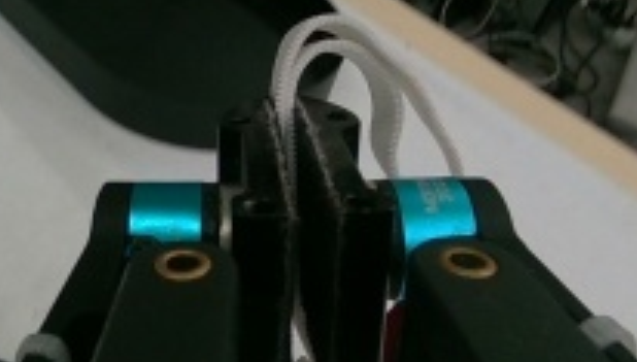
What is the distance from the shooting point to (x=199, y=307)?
0.209 ft

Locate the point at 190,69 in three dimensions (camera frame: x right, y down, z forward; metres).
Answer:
(-0.071, -0.062, 0.364)

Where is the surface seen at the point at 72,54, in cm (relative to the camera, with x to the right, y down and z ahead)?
(-12.0, -6.2, 31.1)

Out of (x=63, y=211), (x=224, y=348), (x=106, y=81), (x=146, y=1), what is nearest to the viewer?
(x=224, y=348)

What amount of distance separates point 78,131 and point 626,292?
10.50 inches

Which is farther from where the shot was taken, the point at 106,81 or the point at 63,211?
the point at 106,81

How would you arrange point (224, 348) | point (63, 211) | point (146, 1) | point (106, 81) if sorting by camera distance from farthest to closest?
point (146, 1), point (106, 81), point (63, 211), point (224, 348)

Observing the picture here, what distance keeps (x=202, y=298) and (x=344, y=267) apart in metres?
0.024

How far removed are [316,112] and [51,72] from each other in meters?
0.262

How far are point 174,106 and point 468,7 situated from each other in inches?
61.86

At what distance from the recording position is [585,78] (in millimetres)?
1759

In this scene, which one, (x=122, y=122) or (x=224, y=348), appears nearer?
(x=224, y=348)

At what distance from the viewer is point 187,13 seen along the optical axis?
39.8 centimetres

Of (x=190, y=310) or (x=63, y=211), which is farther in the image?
(x=63, y=211)

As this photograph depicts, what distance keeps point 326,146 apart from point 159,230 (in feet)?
0.088

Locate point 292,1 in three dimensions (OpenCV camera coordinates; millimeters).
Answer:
(-17, -109, 405)

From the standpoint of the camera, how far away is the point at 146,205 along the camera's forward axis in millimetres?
86

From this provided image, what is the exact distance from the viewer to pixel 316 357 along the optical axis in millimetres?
94

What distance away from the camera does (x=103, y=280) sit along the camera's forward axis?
0.076 m

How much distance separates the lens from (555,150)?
40.1cm

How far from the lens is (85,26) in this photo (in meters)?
0.364

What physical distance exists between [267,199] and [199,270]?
0.062 ft

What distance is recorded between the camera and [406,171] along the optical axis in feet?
1.170
